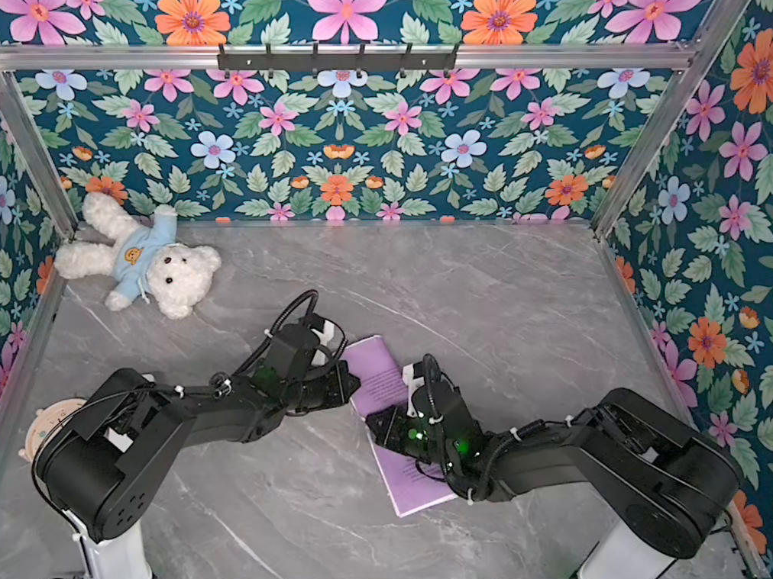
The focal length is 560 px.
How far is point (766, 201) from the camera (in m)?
0.832
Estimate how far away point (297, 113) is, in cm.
105.6
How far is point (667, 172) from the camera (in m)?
1.052
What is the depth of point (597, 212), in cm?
123.8
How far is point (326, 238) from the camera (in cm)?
121.4
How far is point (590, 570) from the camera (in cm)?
63.0
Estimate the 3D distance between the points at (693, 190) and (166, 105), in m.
0.956
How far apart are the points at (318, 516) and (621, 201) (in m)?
0.903
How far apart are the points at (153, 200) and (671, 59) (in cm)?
100.9
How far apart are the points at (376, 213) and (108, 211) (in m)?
0.565
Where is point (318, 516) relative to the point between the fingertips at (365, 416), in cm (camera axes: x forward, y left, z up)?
-9.2, 8.0, -12.8
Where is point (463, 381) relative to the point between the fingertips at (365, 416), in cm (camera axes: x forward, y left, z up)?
4.2, -17.6, 5.0
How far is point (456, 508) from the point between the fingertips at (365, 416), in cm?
19.6
